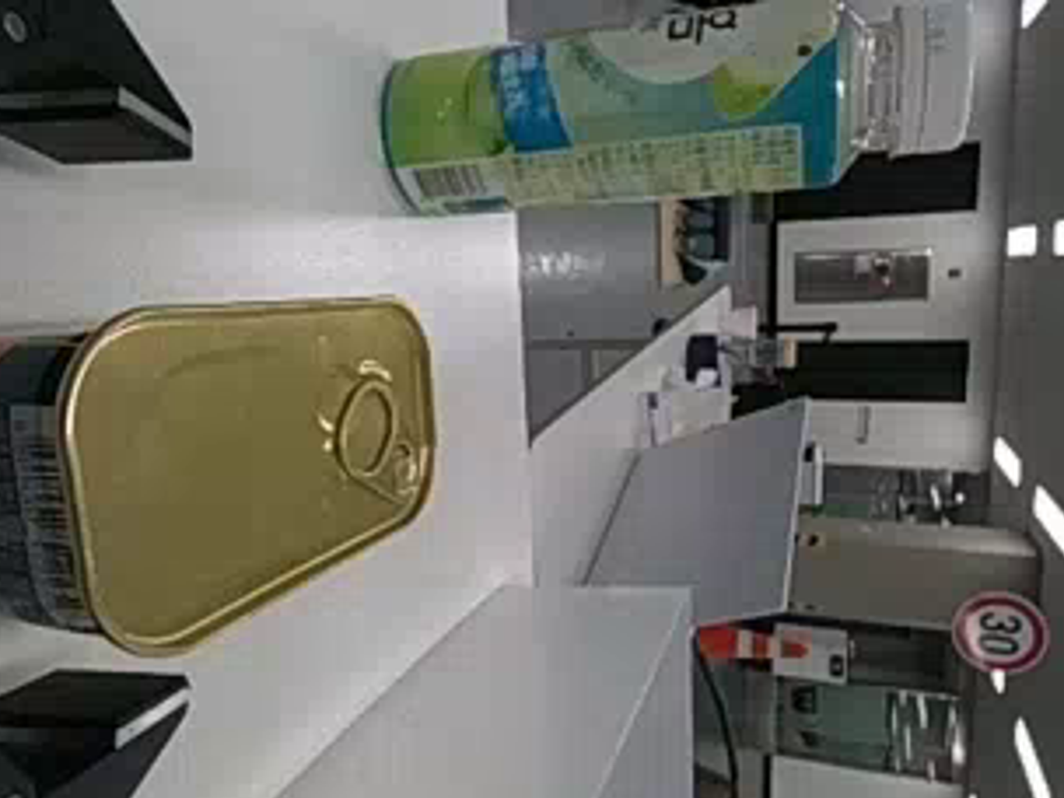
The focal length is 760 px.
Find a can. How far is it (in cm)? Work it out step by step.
Pixel: (173, 456)
Endpoints: (168, 308), (182, 647)
Apparent size = √((182 − 168)² + (647 − 308)²) = 339 px
Real size ≈ 5.6 cm
Depth = focal length × real size ÷ apparent size = 760 × 5.6 ÷ 339 = 12.6 cm
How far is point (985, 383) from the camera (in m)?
9.519
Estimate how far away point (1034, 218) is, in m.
7.756
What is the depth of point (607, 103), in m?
0.224
